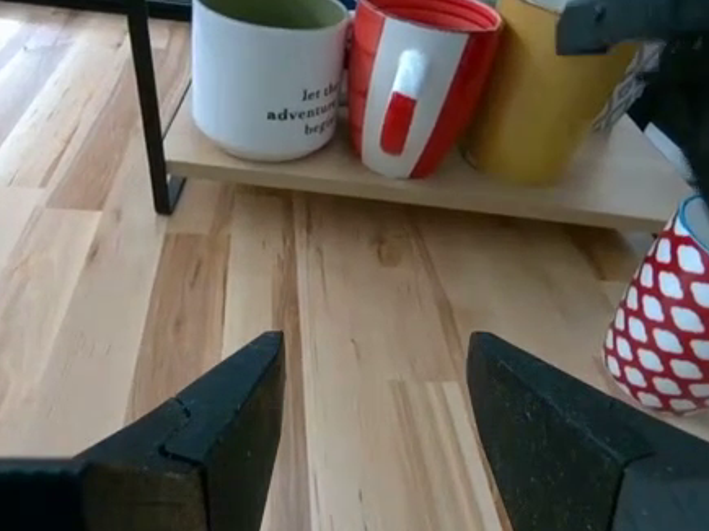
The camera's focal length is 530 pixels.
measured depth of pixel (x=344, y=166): 36.4cm
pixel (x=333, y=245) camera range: 37.2cm
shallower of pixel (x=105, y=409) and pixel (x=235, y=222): Pixel (x=105, y=409)
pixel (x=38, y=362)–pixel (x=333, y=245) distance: 19.4cm
